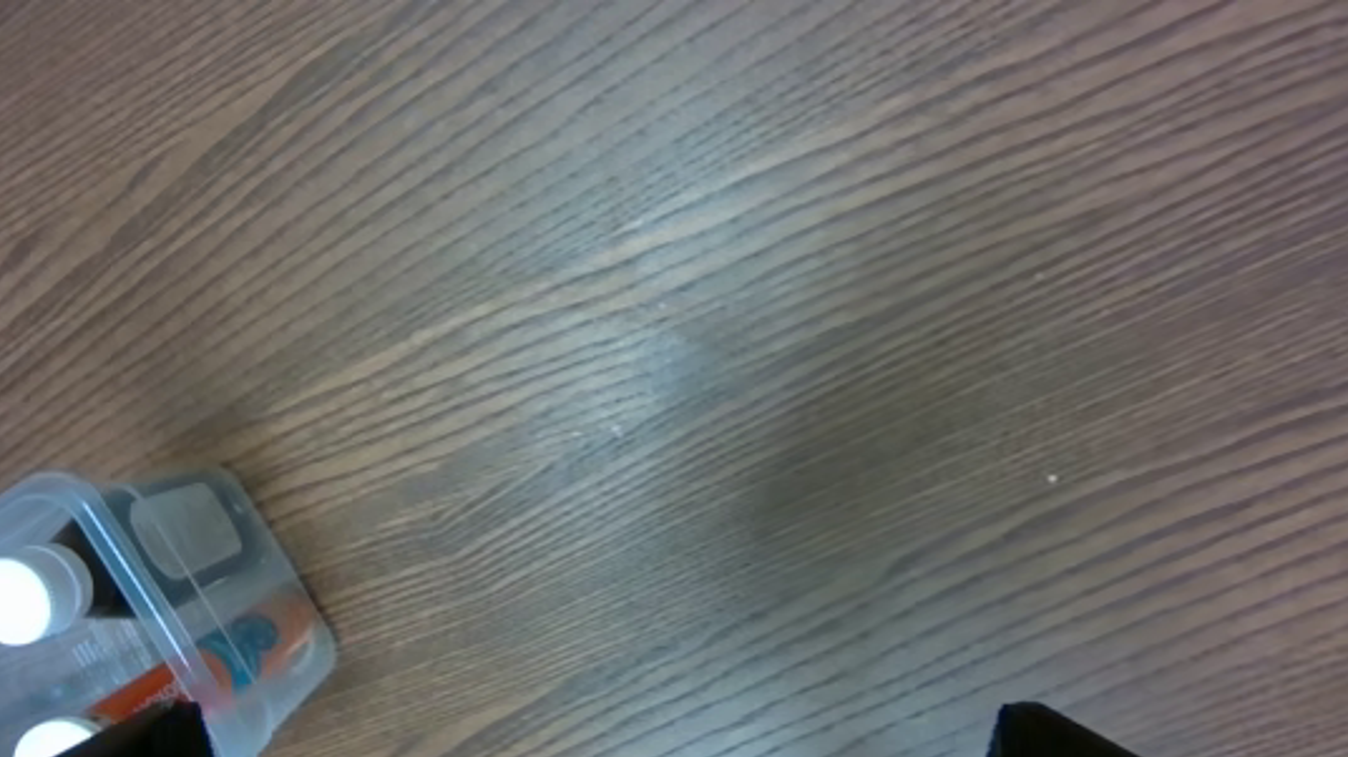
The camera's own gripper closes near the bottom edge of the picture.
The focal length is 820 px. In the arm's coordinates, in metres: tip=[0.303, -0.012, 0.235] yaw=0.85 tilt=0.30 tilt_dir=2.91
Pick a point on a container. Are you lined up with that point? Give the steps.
Container: pixel (172, 531)
Spot straight below the gripper: (675, 436)
Error right in the image ≈ -0.191 m
Error up in the image ≈ -0.034 m
Image right, in the arm's axes = (cos(yaw), sin(yaw)) = (cos(0.85), sin(0.85)) = (0.660, 0.751)
Image up, in the arm's axes = (-sin(yaw), cos(yaw)) = (-0.751, 0.660)
Move = error right × image right + error up × image up = -0.191 × (0.660, 0.751) + (-0.034) × (-0.751, 0.660) = (-0.101, -0.166) m
Target = tip + move = (0.303, -0.012) + (-0.101, -0.166) = (0.202, -0.178) m
Distance to move = √((-0.101)² + (-0.166)²) = 0.194 m
Lined up (within 0.02 m)? 0.194 ≥ 0.02, so no
